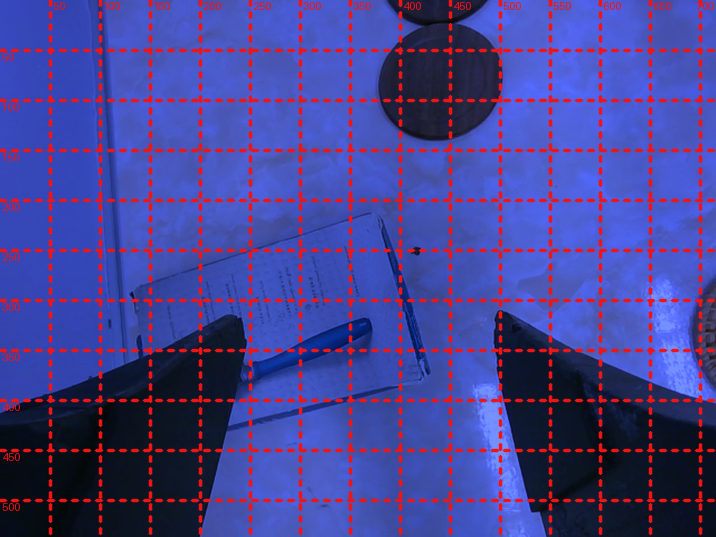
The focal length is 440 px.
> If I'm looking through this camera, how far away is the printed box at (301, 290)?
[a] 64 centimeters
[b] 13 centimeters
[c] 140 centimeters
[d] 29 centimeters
[d] 29 centimeters
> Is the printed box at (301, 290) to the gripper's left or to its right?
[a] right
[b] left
[b] left
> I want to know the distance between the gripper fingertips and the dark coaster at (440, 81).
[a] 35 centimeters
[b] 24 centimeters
[b] 24 centimeters
